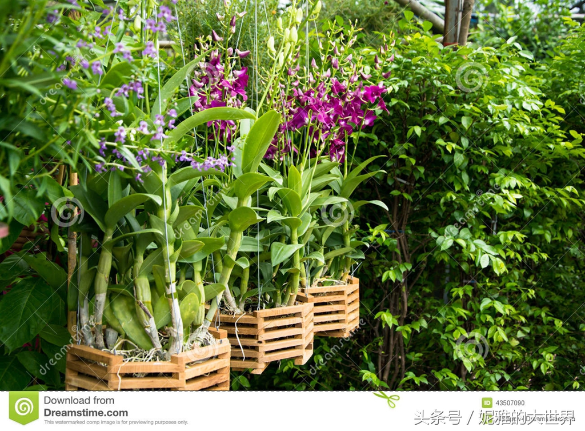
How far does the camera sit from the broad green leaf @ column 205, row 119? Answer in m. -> around 1.185 metres
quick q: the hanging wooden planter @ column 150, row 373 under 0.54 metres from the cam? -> no
